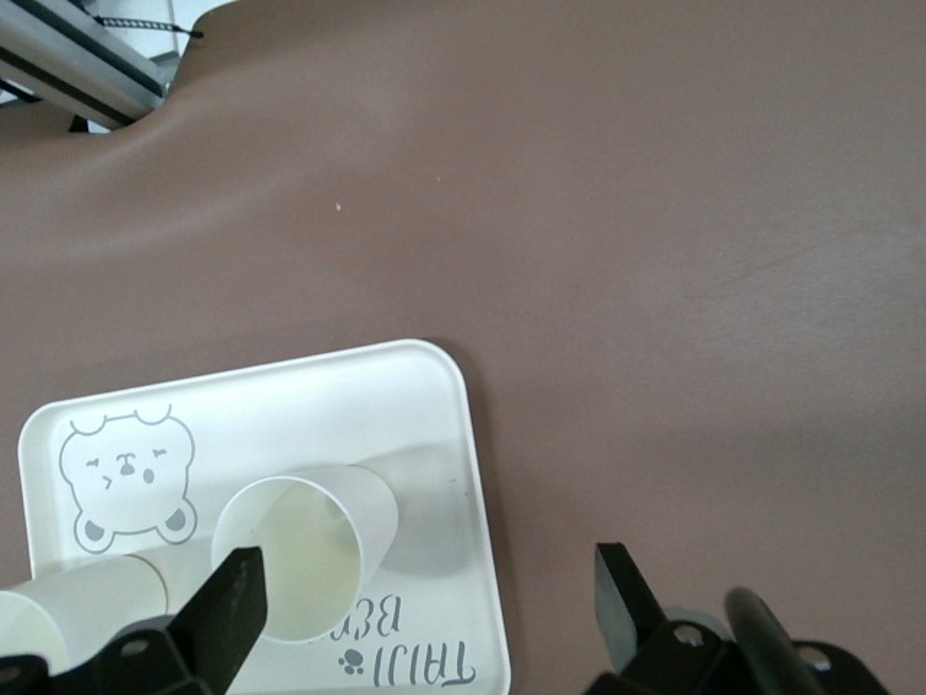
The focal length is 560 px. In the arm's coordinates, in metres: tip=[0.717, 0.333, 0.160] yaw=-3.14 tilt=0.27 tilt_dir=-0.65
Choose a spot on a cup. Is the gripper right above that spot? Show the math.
Cup: at (323, 524)
Going straight down, the gripper lands at: (506, 465)
Offset right in the picture ≈ -0.110 m
Offset up in the picture ≈ -0.036 m
Picture right, in the arm's axes = (cos(yaw), sin(yaw)) = (cos(-3.14), sin(-3.14)) = (-1.000, -0.002)
Picture up, in the arm's axes = (-sin(yaw), cos(yaw)) = (0.002, -1.000)
Move = offset right × picture right + offset up × picture up = -0.110 × (-1.000, -0.002) + (-0.036) × (0.002, -1.000) = (0.110, 0.036) m
Target = tip + move = (0.717, 0.333) + (0.110, 0.036) = (0.827, 0.369) m
Length of the move = √(0.110² + 0.036²) = 0.116 m
Lined up (within 0.02 m)? 0.116 ≥ 0.02, so no
